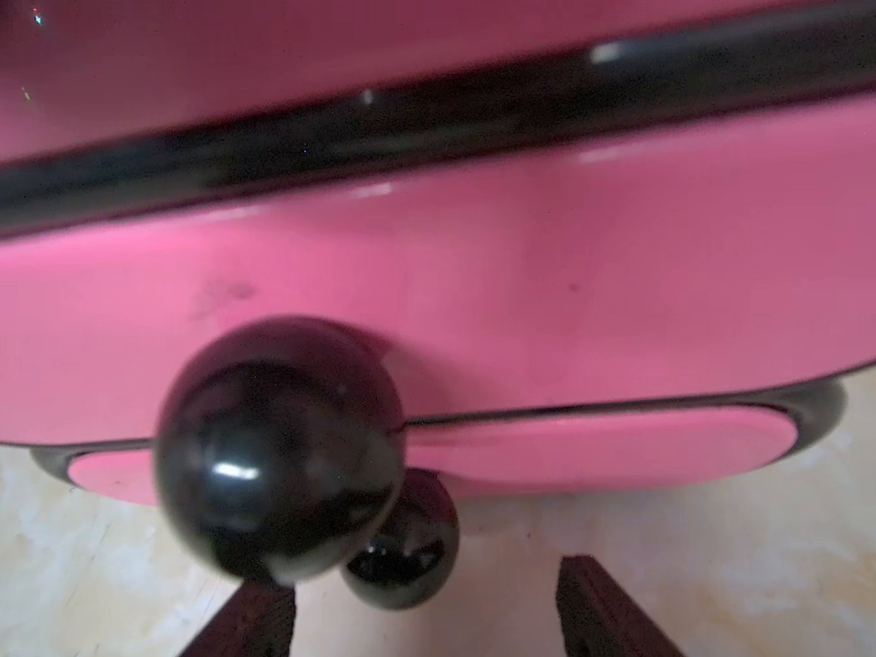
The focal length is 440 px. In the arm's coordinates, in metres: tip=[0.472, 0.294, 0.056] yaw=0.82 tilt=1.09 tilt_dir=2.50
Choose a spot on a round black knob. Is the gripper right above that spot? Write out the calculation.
Round black knob: pixel (413, 560)
Going straight down, the gripper lands at: (423, 597)
Offset right in the image ≈ -0.001 m
Offset up in the image ≈ 0.006 m
Image right, in the arm's axes = (cos(yaw), sin(yaw)) = (cos(0.82), sin(0.82)) = (0.682, 0.731)
Image up, in the arm's axes = (-sin(yaw), cos(yaw)) = (-0.731, 0.682)
Move = offset right × image right + offset up × image up = -0.001 × (0.682, 0.731) + 0.006 × (-0.731, 0.682) = (-0.005, 0.003) m
Target = tip + move = (0.472, 0.294) + (-0.005, 0.003) = (0.467, 0.297) m
Length of the move = √((-0.005)² + 0.003²) = 0.006 m
Lined up (within 0.02 m)? 0.006 < 0.02, so yes
